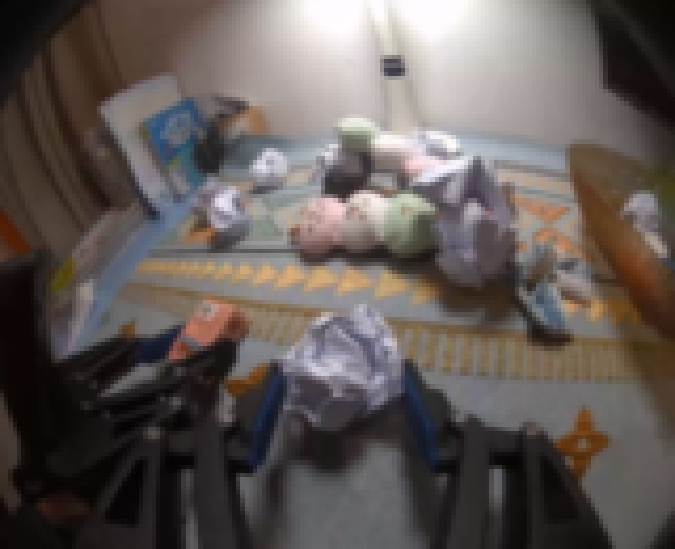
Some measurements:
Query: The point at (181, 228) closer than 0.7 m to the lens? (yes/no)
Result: Yes.
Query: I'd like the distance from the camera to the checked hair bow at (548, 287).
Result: 0.124 m.
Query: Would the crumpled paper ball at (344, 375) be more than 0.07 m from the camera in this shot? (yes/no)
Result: Yes.
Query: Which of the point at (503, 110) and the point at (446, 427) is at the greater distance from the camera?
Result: The point at (503, 110).
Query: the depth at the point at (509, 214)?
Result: 0.125 m.
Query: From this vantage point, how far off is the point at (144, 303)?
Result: 0.239 m.
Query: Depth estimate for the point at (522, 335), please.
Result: 0.124 m.
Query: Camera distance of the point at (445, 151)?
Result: 0.213 m.
